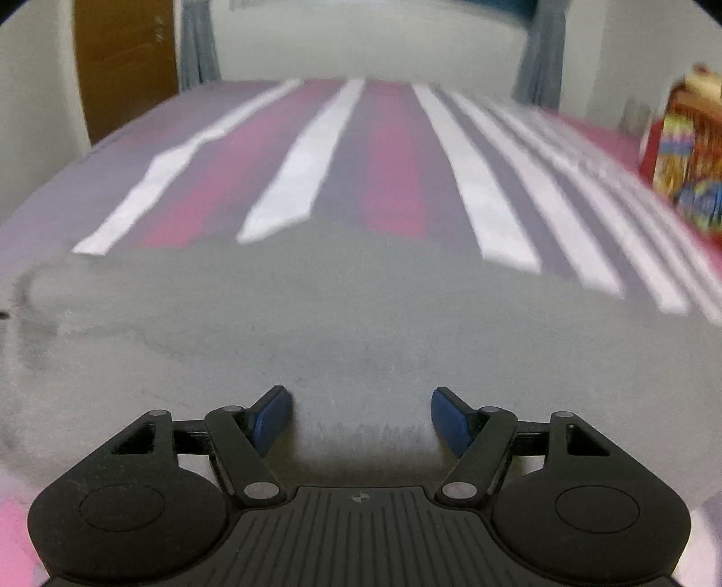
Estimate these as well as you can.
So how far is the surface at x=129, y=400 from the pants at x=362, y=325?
5.0 inches
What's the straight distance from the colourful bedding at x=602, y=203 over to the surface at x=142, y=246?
22.2 inches
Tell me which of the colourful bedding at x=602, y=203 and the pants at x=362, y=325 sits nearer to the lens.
The pants
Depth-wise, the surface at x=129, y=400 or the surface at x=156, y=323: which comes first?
The surface at x=129, y=400
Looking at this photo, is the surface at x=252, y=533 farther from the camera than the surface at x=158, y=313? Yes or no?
No
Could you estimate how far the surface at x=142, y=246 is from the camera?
9.8 inches
